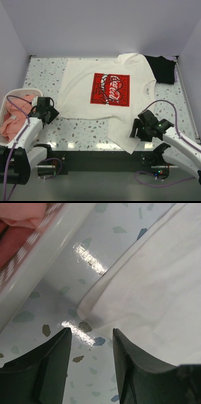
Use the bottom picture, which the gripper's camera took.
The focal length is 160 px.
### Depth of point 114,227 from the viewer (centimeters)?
It's about 15.9 centimeters away.

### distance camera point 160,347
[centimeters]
Roughly 22.6 centimeters.

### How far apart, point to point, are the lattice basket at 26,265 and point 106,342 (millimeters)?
Roughly 149 millimeters in a straight line.

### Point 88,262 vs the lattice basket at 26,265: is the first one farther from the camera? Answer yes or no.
yes

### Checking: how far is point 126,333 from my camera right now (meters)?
Its depth is about 0.201 meters.

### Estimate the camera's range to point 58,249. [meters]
It's roughly 0.068 meters from the lens.

